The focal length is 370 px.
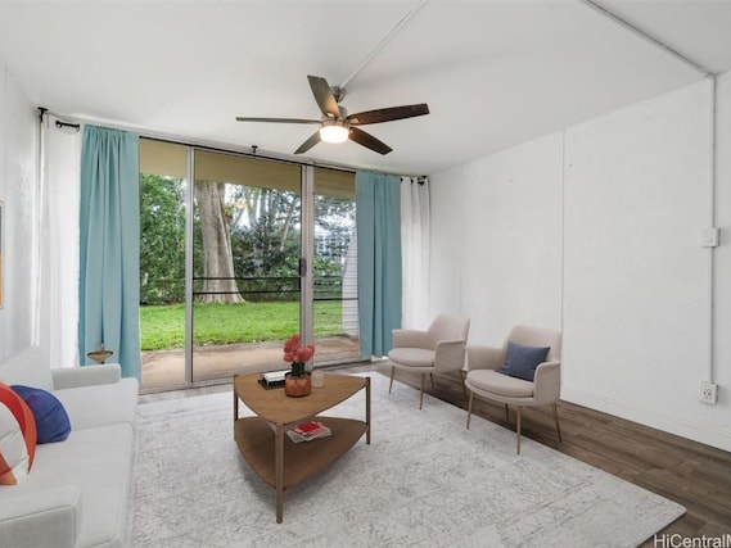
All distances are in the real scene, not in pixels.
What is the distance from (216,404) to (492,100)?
3529 mm

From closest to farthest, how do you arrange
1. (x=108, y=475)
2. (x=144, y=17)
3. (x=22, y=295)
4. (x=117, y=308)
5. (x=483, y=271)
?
(x=108, y=475)
(x=144, y=17)
(x=22, y=295)
(x=117, y=308)
(x=483, y=271)

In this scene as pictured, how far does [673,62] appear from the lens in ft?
8.34

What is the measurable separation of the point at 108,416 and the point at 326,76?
102 inches

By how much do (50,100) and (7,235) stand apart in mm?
1232

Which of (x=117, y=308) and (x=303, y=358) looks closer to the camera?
(x=303, y=358)

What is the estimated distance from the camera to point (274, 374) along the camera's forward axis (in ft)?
8.64

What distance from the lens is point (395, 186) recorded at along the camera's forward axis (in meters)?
5.09

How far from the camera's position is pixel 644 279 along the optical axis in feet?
10.2

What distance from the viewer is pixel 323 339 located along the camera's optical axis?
195 inches

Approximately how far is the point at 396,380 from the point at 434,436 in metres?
1.38

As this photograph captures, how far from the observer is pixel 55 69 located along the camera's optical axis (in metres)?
2.44

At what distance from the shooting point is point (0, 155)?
7.48 ft

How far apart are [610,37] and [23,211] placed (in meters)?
4.24

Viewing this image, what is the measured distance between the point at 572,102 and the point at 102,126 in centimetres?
417

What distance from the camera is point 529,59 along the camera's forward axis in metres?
2.46

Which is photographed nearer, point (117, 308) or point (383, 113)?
point (383, 113)

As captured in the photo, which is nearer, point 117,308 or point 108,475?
point 108,475

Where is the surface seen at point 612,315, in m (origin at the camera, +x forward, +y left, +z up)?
(3.32, -2.15, -0.36)

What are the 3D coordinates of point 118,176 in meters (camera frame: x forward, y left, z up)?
(3.33, 2.32, 0.92)

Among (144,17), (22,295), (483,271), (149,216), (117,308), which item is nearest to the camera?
(144,17)

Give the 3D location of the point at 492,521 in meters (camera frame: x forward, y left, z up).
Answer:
(1.83, -0.62, -1.22)

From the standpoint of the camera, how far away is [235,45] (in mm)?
2221
